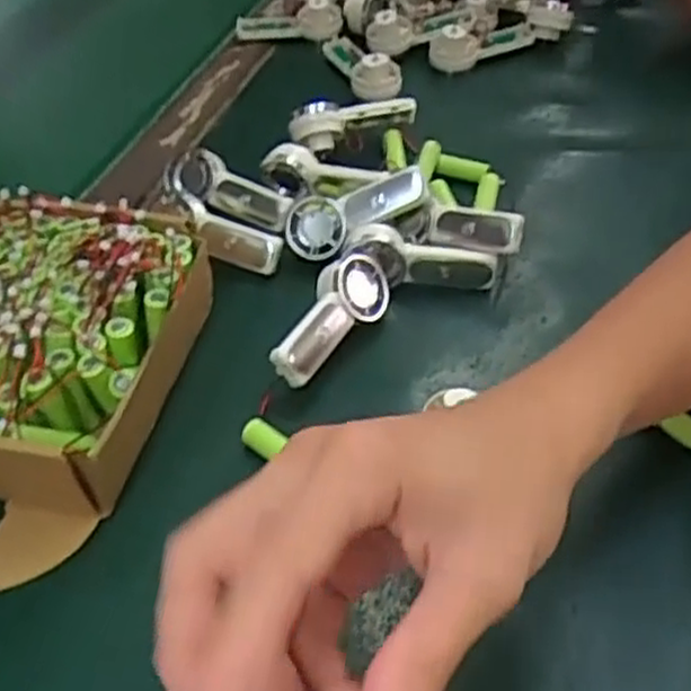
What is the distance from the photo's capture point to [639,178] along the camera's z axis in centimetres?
61.1

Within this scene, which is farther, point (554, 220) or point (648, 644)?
point (554, 220)

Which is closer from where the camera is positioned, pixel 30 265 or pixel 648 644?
pixel 648 644

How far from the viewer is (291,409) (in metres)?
0.46

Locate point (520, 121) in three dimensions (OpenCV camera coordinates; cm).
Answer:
(13.4, -17.3, 64.6)

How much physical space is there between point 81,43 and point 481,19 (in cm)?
105.9

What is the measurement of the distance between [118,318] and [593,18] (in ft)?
1.72

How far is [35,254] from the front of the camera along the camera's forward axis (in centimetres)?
47.5

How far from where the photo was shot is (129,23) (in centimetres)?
148.2

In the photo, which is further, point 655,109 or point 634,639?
point 655,109

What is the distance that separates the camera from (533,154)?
2.022 feet

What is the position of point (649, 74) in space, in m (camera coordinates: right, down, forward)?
(0.247, -0.219, 0.677)

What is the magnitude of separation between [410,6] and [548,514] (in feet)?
1.93

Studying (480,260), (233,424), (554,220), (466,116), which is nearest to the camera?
(233,424)

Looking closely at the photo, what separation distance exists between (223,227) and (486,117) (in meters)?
0.23

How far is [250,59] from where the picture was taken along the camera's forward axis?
2.396ft

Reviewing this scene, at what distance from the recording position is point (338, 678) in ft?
0.84

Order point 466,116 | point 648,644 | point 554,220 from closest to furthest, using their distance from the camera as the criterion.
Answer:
point 648,644 < point 554,220 < point 466,116

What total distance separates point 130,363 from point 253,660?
0.23m

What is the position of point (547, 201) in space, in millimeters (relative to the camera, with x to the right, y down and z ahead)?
(139, -100, 580)

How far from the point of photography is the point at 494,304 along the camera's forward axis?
522 millimetres

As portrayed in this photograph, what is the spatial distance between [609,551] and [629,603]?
27 millimetres

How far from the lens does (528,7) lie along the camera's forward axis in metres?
0.72
